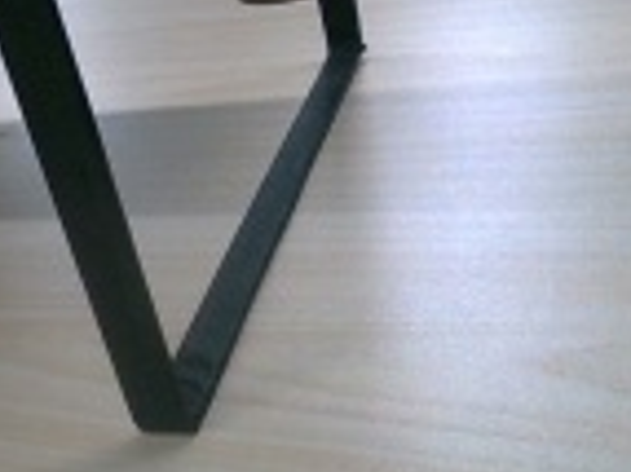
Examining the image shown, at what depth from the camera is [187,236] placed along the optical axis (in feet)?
1.109

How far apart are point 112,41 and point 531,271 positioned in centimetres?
31.8

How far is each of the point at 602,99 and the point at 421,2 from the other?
0.155 m

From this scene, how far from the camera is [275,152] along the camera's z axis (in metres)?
0.392

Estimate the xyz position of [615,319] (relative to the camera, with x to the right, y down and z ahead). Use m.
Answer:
(0.080, 0.023, 0.282)

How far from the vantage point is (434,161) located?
0.374 metres

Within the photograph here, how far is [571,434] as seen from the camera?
0.807 ft

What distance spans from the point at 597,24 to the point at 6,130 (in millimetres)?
280

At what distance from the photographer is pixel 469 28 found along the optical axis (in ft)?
1.577

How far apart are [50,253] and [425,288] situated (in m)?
0.140

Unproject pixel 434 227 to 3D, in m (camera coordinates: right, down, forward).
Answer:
(0.038, -0.003, 0.334)

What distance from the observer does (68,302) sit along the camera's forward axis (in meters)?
0.322

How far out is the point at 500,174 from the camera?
1.178ft

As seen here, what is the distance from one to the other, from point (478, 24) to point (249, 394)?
27.7 cm

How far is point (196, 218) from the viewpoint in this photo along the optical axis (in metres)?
0.350

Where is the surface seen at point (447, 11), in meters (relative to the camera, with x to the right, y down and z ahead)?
(0.063, -0.113, 0.508)

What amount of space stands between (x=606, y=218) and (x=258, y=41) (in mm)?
234

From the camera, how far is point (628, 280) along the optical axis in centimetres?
29.6
